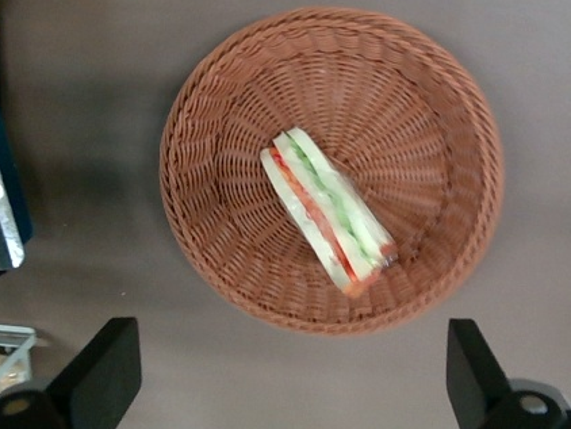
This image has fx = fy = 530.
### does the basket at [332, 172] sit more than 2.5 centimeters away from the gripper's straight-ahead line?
nope

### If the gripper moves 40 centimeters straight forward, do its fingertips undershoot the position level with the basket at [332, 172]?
nope

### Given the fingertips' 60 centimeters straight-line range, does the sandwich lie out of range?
nope

